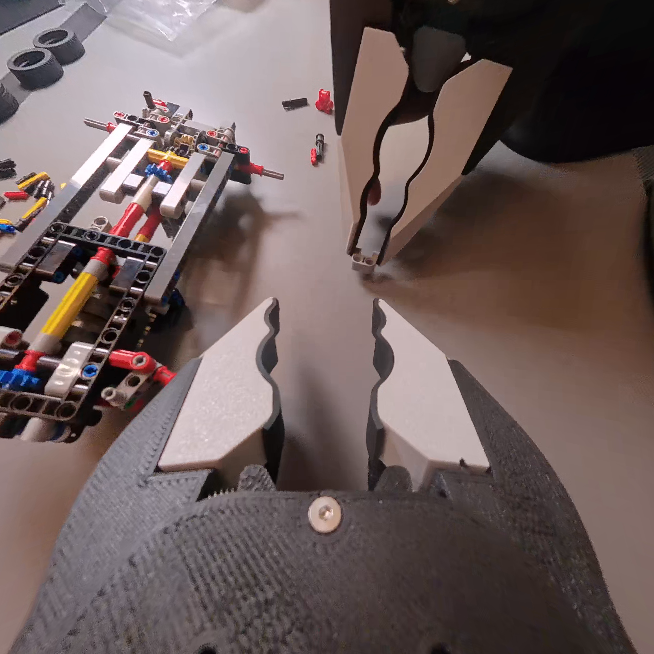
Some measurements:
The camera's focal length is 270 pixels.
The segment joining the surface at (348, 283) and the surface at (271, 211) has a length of 9 centimetres.
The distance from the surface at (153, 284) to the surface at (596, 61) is 37 centimetres.
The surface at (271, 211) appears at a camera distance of 21 centimetres.
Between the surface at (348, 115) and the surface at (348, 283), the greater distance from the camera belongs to the surface at (348, 283).
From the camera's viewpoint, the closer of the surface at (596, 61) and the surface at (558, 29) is the surface at (558, 29).
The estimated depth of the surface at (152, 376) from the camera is 12 centimetres.
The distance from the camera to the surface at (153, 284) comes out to 13 centimetres.
